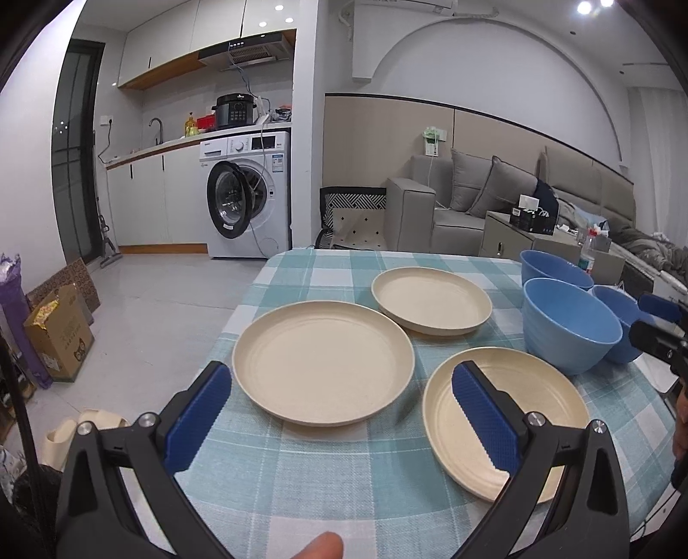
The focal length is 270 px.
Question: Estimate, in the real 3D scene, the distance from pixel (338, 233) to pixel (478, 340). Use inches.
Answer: About 75.8 inches, straight-line.

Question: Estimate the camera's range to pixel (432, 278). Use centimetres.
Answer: It's 47.1 centimetres away.

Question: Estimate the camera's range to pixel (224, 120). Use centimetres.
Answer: I'd estimate 136.6 centimetres.

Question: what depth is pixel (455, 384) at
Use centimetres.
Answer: It's about 10.6 centimetres away.

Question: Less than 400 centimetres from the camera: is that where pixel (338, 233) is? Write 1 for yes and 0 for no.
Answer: 1

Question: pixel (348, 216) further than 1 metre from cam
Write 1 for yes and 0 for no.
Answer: 1

